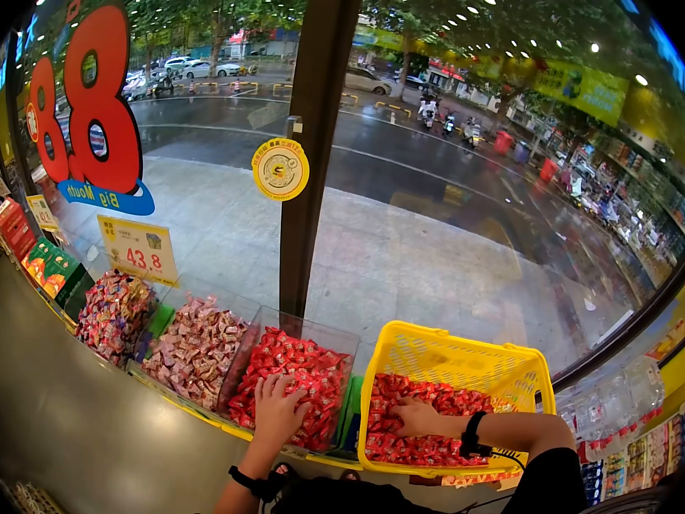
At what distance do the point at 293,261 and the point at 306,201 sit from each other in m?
0.165

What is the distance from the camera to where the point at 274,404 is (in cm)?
41.7

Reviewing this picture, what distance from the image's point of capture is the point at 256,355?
602 mm

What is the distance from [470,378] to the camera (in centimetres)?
61.4

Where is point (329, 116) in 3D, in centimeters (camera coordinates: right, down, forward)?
(-1.9, -23.0, 38.7)

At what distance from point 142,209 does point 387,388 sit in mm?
881

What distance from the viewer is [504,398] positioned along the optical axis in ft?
1.906

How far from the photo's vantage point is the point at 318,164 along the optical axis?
44.6 centimetres

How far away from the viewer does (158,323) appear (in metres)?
0.628

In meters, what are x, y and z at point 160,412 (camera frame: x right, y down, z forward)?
(-1.227, 1.039, 1.215)

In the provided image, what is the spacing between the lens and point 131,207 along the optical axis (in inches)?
24.98

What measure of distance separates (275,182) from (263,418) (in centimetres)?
40.2

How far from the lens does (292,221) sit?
51.5cm

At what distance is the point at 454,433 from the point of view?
397 mm

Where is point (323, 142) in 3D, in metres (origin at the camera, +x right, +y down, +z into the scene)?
(-0.031, -0.194, 0.414)
